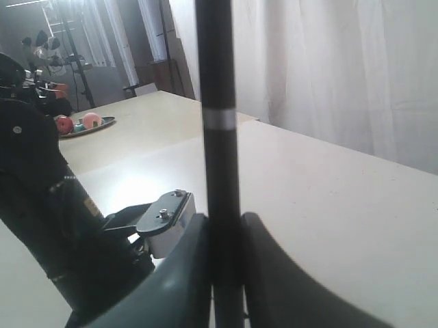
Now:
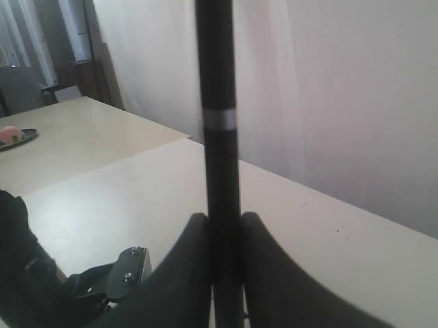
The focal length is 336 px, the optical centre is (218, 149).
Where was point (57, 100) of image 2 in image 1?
[135, 95]
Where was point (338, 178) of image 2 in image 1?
[437, 152]
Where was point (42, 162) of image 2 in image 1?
[116, 143]
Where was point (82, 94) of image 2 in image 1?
[158, 89]
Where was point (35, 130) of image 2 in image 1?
[113, 118]
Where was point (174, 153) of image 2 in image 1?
[241, 132]
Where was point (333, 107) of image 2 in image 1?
[432, 62]
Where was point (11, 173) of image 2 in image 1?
[88, 152]
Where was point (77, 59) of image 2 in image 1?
[155, 60]
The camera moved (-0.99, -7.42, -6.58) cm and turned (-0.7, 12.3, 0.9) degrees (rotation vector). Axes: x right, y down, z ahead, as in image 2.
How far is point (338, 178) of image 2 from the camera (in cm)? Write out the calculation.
In image 1: (437, 152)
Lens distortion: small
Without the rotation = (437, 152) rotated by (0.7, -12.3, -0.9) degrees = (346, 145)
Shift in y = 145 - 178 = -33 px
Pixels from centre = 145 - 149 = -4 px
Depth = (focal length · move down - pixels from centre · move ahead) / shift = (336 · (-7.42) - (-4) · (-6.58)) / (-33) = (-2493.12 - 26.32) / (-33) = -2519.44 / (-33) = 76.3 cm
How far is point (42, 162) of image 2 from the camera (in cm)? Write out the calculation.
In image 1: (116, 143)
Lens distortion: small
Without the rotation = (116, 143) rotated by (0.7, -12.3, -0.9) degrees = (30, 140)
Shift in y = 140 - 162 = -22 px
Pixels from centre = 140 - 149 = -9 px
Depth = (focal length · move down - pixels from centre · move ahead) / shift = (336 · (-7.42) - (-9) · (-6.58)) / (-22) = (-2493.12 - 59.22) / (-22) = -2552.34 / (-22) = 116.0 cm
